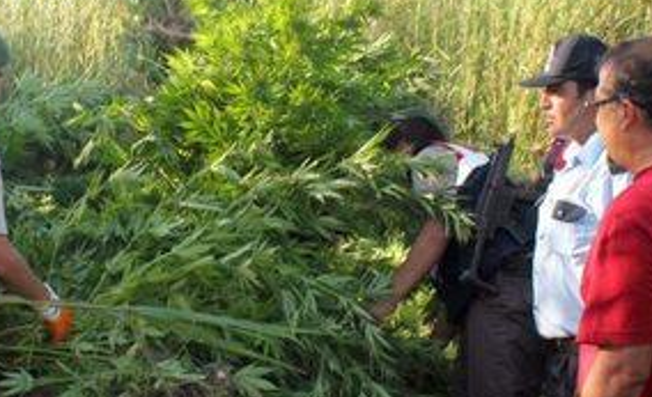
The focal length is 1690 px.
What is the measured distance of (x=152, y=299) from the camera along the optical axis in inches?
212

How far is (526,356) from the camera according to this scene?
17.8 feet

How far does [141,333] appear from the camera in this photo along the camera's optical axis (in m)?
5.01

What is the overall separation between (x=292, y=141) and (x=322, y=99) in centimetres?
18

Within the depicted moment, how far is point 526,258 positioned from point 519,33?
2.61 meters

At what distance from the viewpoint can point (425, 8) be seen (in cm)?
878

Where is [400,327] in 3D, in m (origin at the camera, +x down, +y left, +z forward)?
(0.46, -0.26, 6.03)

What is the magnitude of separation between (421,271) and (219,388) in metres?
1.06

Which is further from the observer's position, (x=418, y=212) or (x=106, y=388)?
(x=418, y=212)

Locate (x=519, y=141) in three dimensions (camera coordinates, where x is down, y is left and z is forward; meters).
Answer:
(-0.26, -0.86, 7.60)

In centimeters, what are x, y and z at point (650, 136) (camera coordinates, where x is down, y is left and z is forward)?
(-16, -81, 428)

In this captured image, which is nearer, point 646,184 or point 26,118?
point 646,184

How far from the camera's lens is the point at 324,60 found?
622cm

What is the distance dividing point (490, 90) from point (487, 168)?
2127mm

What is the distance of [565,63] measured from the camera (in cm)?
569

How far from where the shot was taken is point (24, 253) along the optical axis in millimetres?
5928

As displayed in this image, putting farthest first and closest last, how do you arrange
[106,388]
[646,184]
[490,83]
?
[490,83] → [106,388] → [646,184]

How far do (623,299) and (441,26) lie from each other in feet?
15.6

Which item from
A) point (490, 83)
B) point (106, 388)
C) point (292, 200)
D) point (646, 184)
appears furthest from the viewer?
point (490, 83)

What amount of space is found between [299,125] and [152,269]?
0.98 meters

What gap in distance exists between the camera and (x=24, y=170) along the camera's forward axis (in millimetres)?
6830

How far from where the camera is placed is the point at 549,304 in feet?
16.6

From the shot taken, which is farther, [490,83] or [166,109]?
[490,83]
